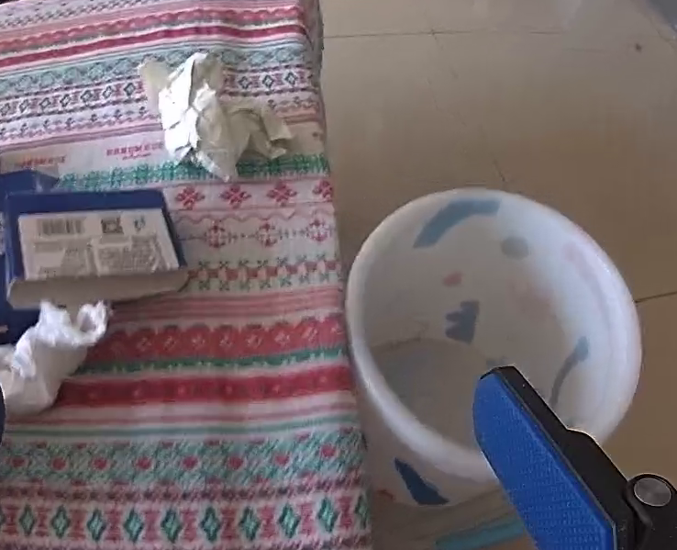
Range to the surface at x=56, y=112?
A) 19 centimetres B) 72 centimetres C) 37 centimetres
C)
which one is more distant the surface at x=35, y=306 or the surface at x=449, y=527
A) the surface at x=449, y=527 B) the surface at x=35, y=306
A)
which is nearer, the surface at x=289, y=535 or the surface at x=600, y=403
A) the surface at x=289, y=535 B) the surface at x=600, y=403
A)
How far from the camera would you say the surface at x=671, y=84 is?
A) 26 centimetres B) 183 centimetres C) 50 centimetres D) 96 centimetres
D)
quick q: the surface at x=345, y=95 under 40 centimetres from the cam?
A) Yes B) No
B)
